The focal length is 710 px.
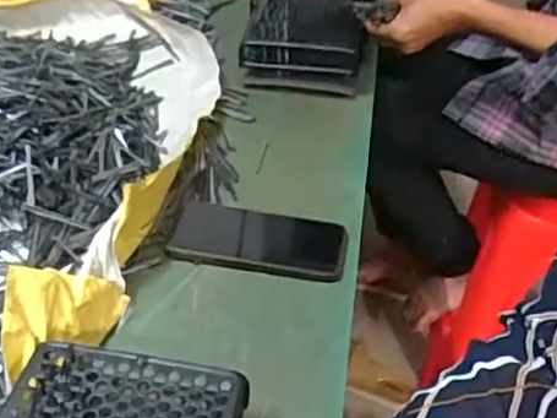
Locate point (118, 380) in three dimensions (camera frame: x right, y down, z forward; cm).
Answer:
(-10.8, 11.5, 46.5)

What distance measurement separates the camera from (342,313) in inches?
23.63

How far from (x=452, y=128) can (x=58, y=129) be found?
1.723 feet

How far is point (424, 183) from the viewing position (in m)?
1.323

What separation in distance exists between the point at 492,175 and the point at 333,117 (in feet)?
0.827

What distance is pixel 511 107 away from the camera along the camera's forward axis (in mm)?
955

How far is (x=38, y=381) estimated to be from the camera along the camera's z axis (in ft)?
1.490

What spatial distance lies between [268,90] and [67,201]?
13.18 inches

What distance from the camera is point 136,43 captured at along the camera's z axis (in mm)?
1017

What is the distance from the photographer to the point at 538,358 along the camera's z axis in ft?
1.179

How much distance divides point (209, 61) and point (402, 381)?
0.702 metres

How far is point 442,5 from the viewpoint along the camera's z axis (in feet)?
2.706

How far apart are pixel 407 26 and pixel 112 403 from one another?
580mm

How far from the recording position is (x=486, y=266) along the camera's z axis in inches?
43.81

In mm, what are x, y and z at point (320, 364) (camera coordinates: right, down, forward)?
(32, 123, 554)

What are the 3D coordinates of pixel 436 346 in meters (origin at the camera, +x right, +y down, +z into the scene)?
(0.278, 0.244, 1.254)

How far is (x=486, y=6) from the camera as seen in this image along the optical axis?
2.719 ft
